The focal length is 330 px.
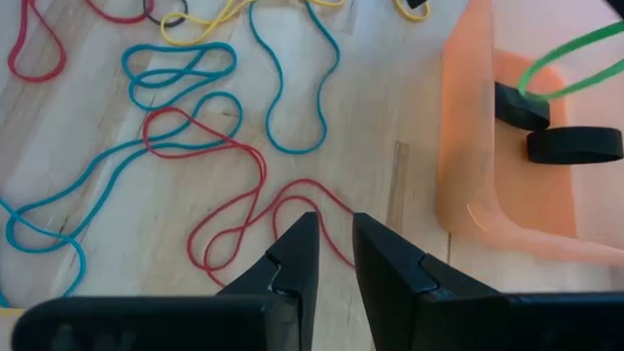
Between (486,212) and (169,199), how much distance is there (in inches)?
6.88

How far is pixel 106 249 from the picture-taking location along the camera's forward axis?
18.1 cm

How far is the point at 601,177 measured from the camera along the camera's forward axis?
0.240m

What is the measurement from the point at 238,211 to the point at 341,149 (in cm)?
7.9

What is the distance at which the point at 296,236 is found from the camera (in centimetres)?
8.5

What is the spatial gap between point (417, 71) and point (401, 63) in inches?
0.55

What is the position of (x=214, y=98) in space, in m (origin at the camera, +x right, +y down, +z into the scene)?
(-0.065, -0.052, 0.220)

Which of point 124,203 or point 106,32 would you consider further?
point 106,32

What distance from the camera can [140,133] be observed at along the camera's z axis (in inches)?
8.04

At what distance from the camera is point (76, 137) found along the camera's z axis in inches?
7.76

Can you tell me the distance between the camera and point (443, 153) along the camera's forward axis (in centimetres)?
23.3

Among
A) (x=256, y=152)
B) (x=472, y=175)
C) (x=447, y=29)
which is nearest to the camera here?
(x=472, y=175)

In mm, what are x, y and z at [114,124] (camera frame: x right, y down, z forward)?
(-124, -32, 203)

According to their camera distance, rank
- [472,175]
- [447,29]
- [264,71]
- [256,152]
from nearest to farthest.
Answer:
[472,175], [256,152], [264,71], [447,29]

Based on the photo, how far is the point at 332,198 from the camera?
212mm

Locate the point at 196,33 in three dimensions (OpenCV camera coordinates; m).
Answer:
(-0.083, -0.101, 0.232)

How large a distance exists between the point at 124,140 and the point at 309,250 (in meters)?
0.174

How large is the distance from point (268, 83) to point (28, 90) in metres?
0.149

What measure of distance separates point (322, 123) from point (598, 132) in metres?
0.185

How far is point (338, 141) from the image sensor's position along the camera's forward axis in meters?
0.225

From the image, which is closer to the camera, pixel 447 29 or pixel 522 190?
pixel 522 190

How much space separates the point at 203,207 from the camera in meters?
0.197

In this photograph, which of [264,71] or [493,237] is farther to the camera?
[264,71]
